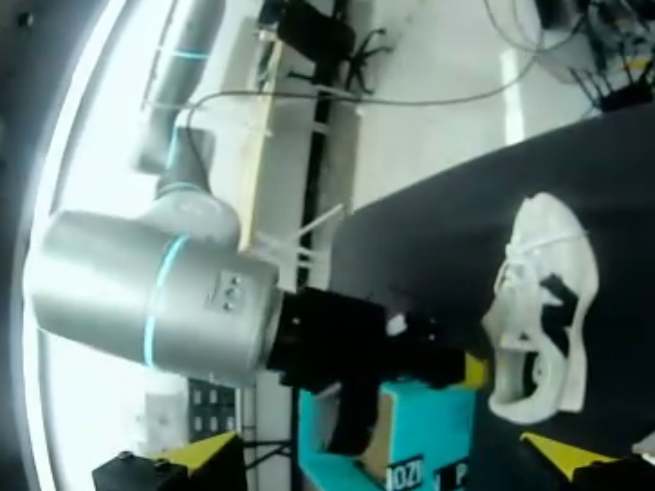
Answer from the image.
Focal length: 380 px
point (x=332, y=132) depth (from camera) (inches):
140.5
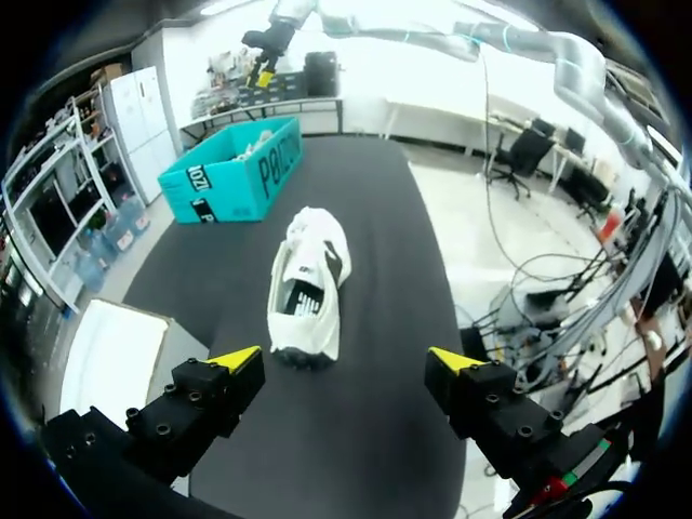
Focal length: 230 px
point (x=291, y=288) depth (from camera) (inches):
12.6
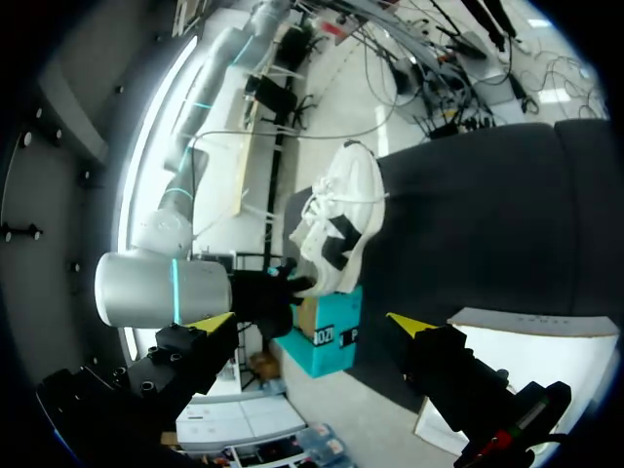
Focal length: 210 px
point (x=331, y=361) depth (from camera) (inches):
21.1
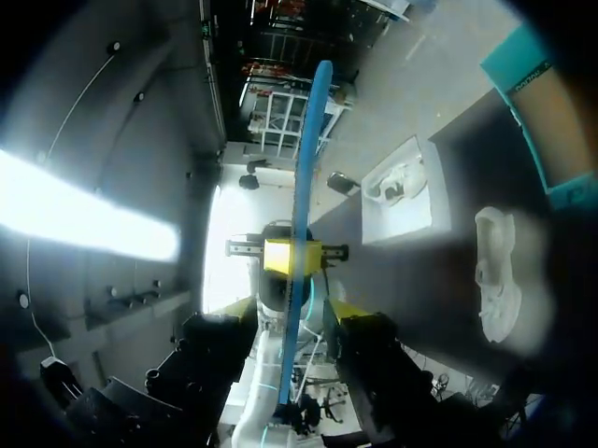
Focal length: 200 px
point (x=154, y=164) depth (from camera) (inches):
106.2
